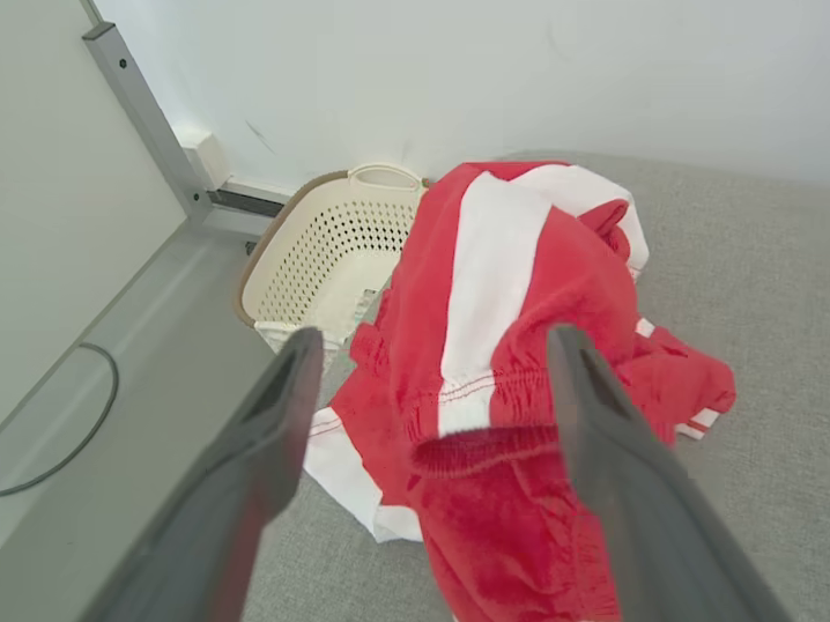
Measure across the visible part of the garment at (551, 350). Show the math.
Real span ≈ 21.5 cm
Endpoints: (433, 575), (632, 198)
Span in the image = √((632 - 433)² + (575 - 198)²) = 426 px
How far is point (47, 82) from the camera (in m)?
0.726
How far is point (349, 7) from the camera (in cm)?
66.5
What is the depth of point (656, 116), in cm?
59.4
